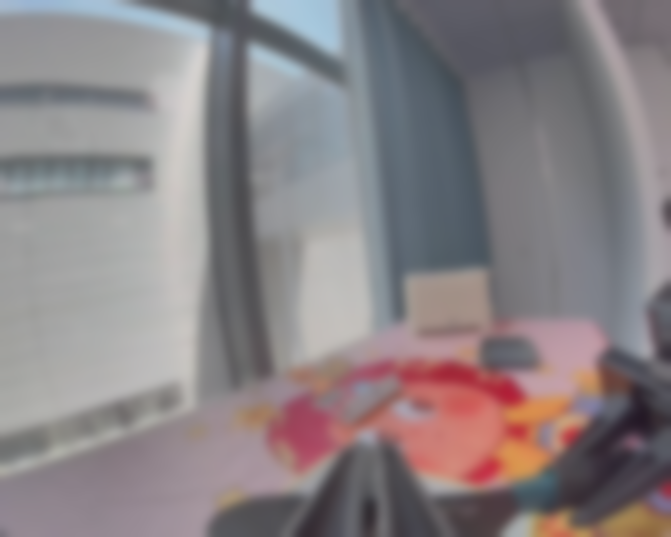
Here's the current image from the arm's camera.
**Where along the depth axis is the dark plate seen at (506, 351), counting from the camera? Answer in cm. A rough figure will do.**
46 centimetres

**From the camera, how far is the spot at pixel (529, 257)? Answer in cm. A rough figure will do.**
256 centimetres

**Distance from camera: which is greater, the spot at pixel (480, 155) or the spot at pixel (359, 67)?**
the spot at pixel (480, 155)

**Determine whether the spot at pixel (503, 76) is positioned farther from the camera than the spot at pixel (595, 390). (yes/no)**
yes

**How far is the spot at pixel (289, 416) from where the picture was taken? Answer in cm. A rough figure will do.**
36 centimetres

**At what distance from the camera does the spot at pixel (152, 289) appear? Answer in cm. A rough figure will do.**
74 centimetres

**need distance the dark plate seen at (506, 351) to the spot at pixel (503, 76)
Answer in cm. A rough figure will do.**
341 centimetres

